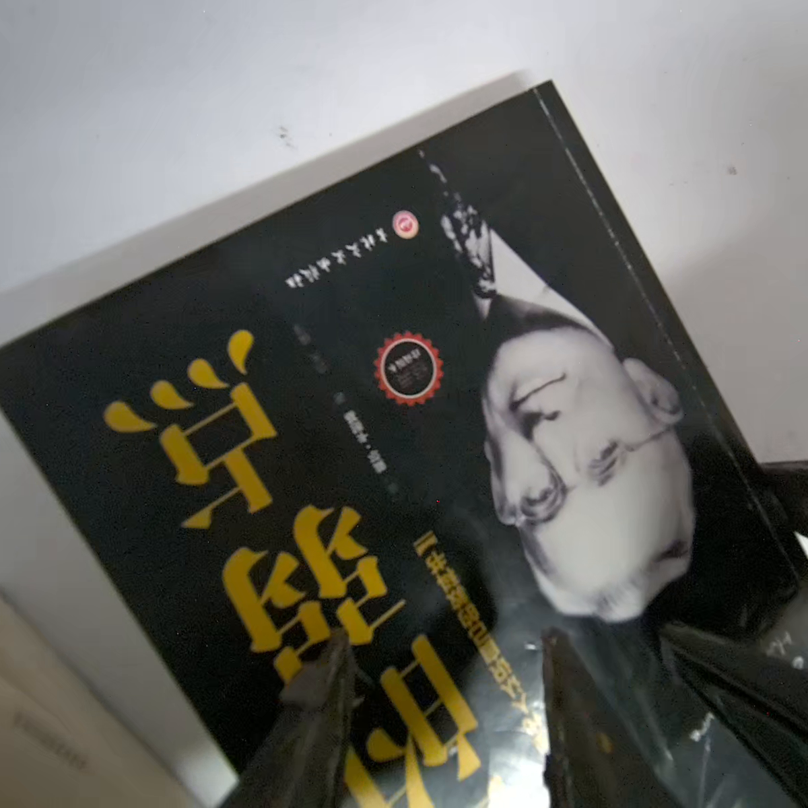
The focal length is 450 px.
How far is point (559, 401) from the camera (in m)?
0.12
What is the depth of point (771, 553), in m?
0.13
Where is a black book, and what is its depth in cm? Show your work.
Location: (388, 422)
Endpoints: (182, 686), (720, 400)
Size in pixels = sqrt((720 - 182)^2 + (686 - 400)^2) = 609 px
Real size: about 15.0 cm
Depth = focal length * real size / size in pixels = 450 * 15.0 / 609 = 11.1 cm
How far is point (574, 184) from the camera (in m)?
0.13
